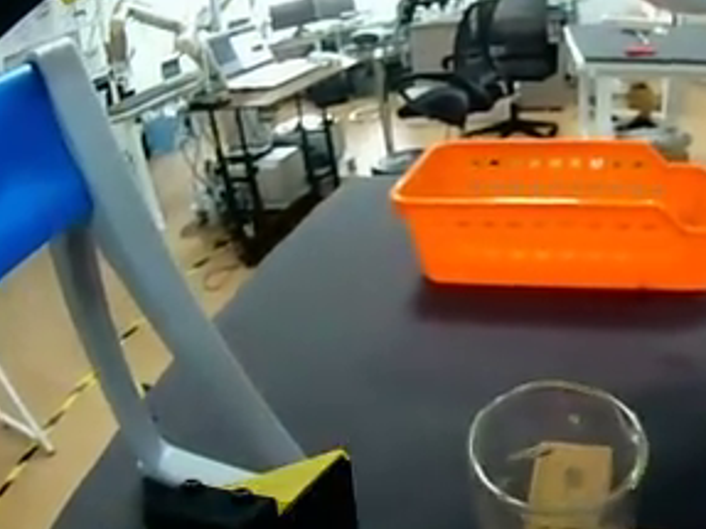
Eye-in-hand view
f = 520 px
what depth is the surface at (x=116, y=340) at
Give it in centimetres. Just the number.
28.9
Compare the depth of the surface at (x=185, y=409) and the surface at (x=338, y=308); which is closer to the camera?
surface at (x=185, y=409)
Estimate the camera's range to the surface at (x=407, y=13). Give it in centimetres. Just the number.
233.2
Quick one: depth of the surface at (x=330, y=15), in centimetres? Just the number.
534.1
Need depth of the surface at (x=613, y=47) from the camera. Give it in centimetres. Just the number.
157.5
